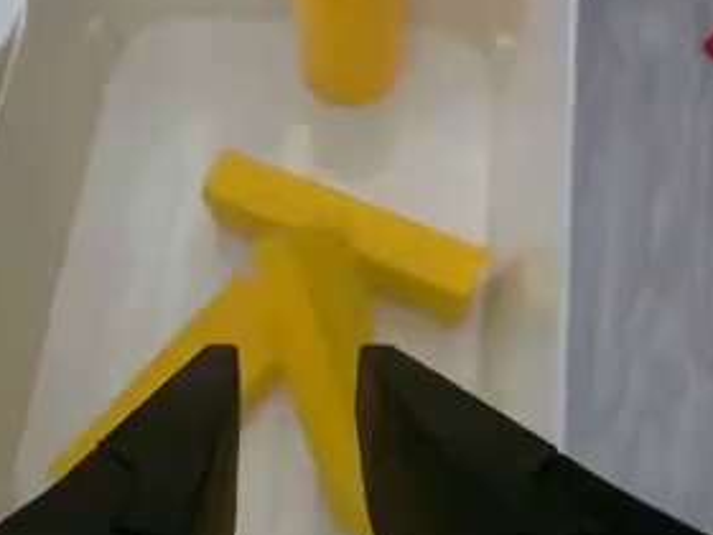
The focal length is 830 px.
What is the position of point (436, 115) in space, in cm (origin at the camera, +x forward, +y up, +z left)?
(25.7, 4.6, -2.3)

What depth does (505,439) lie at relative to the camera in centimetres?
8.0

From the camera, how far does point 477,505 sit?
0.224 feet

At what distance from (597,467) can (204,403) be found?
0.546 feet

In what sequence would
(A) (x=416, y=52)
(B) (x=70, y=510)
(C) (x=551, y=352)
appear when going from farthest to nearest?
(A) (x=416, y=52) → (C) (x=551, y=352) → (B) (x=70, y=510)

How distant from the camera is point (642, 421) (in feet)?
0.762

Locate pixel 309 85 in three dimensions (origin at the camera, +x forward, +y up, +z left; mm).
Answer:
(256, 56, 15)

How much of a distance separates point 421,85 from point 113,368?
127 mm

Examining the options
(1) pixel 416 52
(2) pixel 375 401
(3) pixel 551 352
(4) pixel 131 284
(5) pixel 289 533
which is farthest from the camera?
(1) pixel 416 52

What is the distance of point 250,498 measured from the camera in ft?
0.726

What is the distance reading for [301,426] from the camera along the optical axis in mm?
224

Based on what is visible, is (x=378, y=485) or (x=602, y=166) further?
(x=602, y=166)

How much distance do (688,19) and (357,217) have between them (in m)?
0.127

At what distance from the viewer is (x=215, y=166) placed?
0.770 ft

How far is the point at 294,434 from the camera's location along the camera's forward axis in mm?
227

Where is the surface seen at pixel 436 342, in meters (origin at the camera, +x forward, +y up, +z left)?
(0.234, -0.020, -0.020)

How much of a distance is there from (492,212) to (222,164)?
7.8cm

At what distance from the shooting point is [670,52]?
0.879 feet

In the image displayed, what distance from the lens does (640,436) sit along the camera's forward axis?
231 millimetres

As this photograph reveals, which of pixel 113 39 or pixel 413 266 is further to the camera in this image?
pixel 113 39

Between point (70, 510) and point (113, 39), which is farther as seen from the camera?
point (113, 39)

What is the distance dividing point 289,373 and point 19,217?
8.5cm
